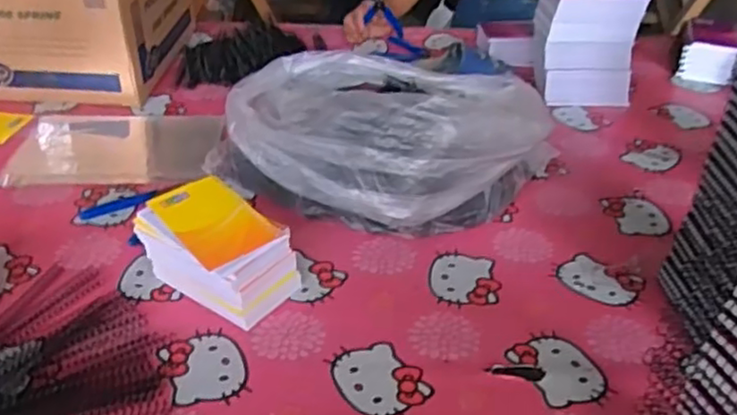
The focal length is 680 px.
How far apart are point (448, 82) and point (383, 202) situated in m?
0.245

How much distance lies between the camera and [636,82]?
3.952 feet

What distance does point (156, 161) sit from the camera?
1.166 m

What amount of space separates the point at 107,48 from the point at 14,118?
0.581 feet

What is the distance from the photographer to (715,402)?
40.0 centimetres

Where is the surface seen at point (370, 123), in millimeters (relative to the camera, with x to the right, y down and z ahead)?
(2, -92, 744)

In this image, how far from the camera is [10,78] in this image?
40.76 inches

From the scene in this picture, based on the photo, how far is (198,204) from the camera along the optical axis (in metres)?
0.687

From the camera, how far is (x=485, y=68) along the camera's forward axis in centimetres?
113.3

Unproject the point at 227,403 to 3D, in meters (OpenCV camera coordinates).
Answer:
(-0.122, 0.170, 0.587)

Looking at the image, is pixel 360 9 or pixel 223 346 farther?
pixel 360 9

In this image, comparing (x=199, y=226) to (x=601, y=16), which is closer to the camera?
(x=199, y=226)

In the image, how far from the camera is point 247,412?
57.9 cm

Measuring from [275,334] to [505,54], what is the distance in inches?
29.87

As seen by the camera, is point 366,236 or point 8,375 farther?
point 366,236

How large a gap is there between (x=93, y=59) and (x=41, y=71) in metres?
0.095

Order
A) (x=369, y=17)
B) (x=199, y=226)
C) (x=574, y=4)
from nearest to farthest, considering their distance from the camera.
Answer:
1. (x=199, y=226)
2. (x=574, y=4)
3. (x=369, y=17)

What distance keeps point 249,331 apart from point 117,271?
0.174 metres

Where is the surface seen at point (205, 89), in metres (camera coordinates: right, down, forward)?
(-0.267, -0.192, 1.109)

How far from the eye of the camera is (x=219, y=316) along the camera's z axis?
2.210 ft

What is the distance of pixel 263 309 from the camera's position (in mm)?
674

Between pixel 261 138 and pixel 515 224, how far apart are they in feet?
1.060

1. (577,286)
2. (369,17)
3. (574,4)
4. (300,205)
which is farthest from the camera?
(369,17)
